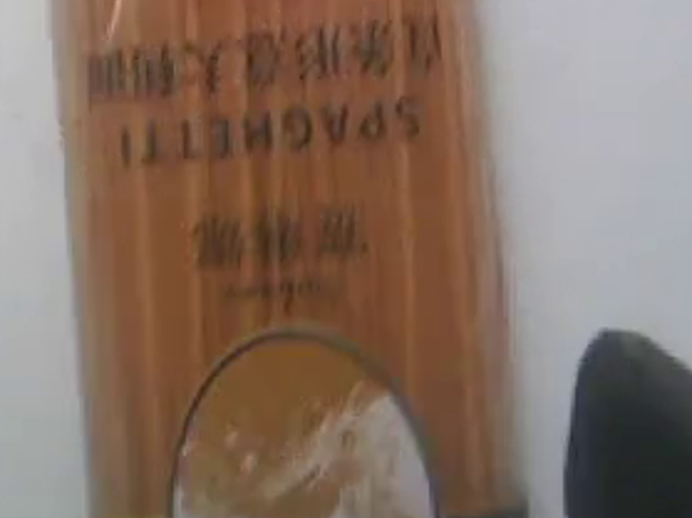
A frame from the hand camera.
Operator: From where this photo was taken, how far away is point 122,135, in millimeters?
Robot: Seen from the camera, point 122,135 lies at a depth of 238 mm.
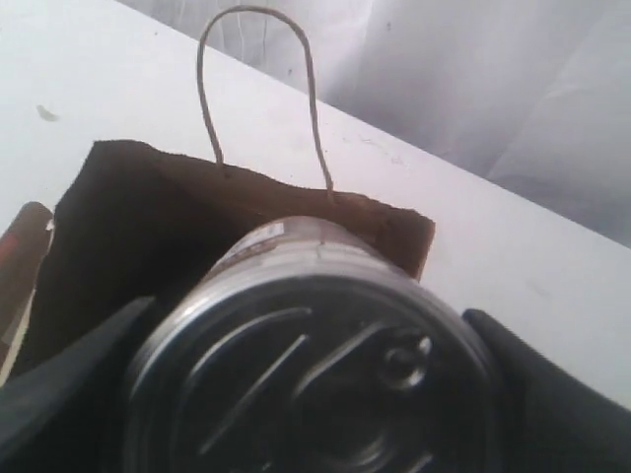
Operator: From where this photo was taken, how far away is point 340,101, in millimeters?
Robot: Seen from the camera, point 340,101 lies at a depth of 755 mm.
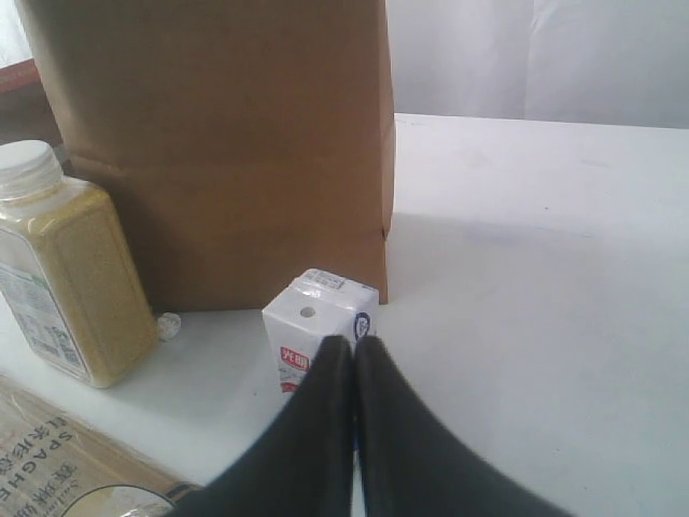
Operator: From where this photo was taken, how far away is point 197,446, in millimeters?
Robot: Seen from the camera, point 197,446 lies at a depth of 322 mm.
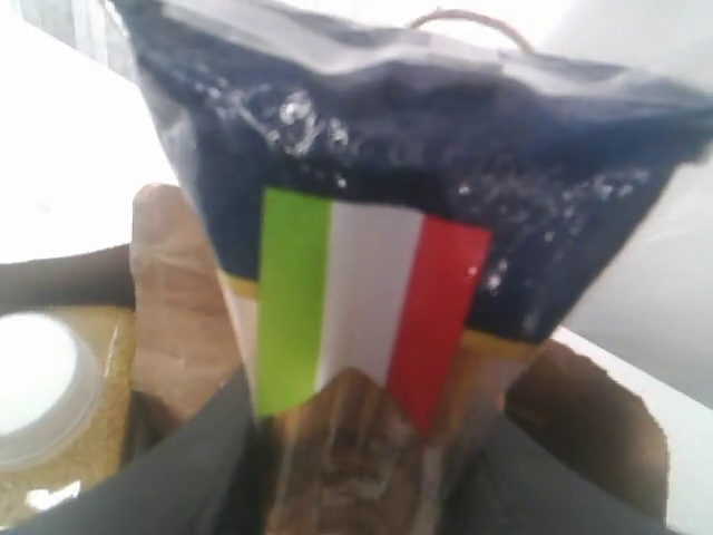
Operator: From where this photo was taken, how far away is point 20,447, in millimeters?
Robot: Seen from the camera, point 20,447 lies at a depth of 151 mm.
